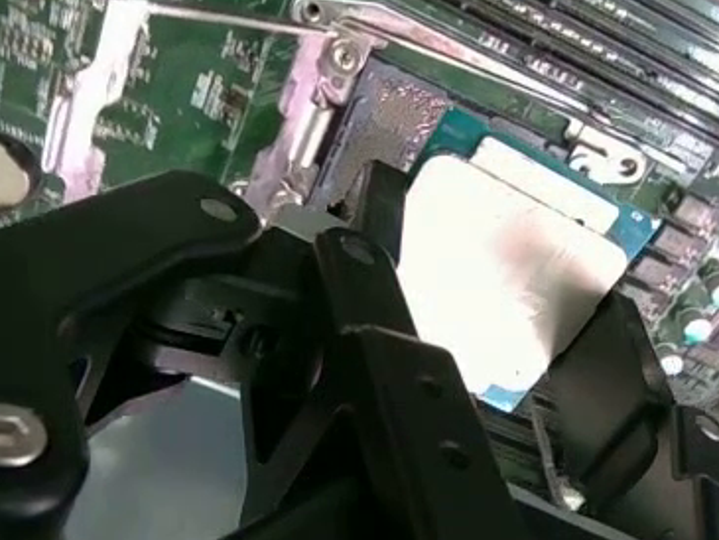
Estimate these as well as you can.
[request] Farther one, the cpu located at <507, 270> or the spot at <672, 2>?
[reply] The spot at <672, 2>.
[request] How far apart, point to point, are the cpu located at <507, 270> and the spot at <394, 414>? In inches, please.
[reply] Roughly 3.0 inches.
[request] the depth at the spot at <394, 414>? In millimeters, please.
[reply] Roughly 80 millimeters.
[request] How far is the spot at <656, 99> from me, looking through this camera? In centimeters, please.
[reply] Roughly 20.3 centimeters.
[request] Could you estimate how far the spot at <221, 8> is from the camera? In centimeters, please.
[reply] Roughly 20.8 centimeters.
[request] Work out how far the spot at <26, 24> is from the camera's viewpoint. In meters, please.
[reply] Roughly 0.217 meters.
